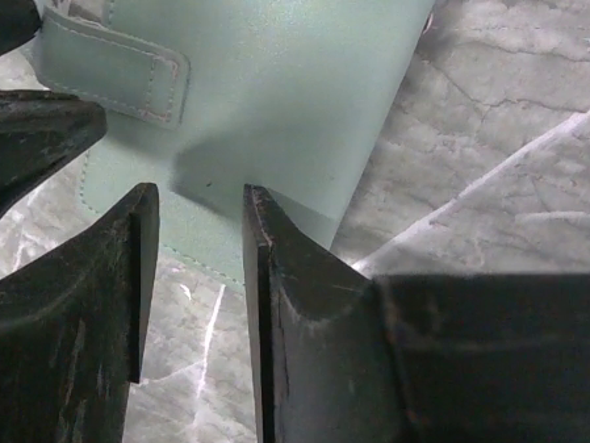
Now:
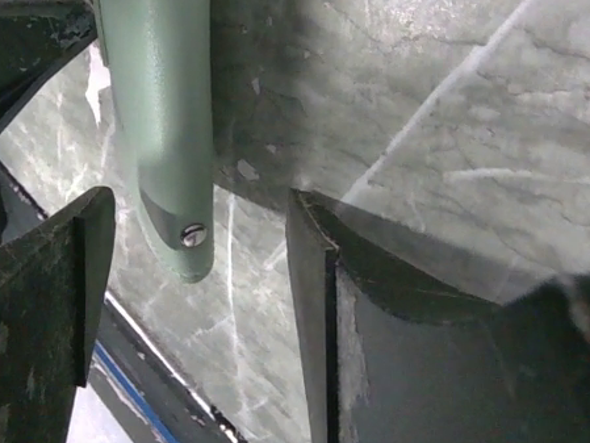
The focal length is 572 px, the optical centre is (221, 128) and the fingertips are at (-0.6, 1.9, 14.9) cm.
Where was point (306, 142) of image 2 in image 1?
[364, 186]
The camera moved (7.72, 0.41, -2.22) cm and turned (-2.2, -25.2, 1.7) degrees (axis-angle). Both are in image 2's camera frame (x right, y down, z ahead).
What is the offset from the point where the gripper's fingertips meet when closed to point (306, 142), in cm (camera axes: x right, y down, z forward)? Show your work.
Match in image 1: (364, 186)
Lens distortion: small
With the camera's turn undone = (364, 186) rotated by (2.2, 25.2, -1.7) degrees = (689, 166)
Parallax in x = 689 − 306 = 383 px
Pixels from centre = 689 − 221 = 468 px
Depth = (focal length × move right − pixels from centre × move ahead) / parallax = (572 × 7.72 − 468 × (-2.22)) / 383 = (4415.84 − (-1038.96)) / 383 = 5454.8 / 383 = 14.2 cm
Right of the camera = (x − centre x) × depth / focal length = (306 − 221) × 14.2 / 572 = 2.1 cm
Down from the camera = (y − centre y) × depth / focal length = (142 − 128) × 14.2 / 572 = 0.3 cm
From the fingertips = (right, down, depth) − fingertips = (2.1, 0.3, 14.2) − (-0.6, 1.9, 14.9) = (2.7, -1.6, -0.7) cm
Would the fingertips close on that exact spot? maybe
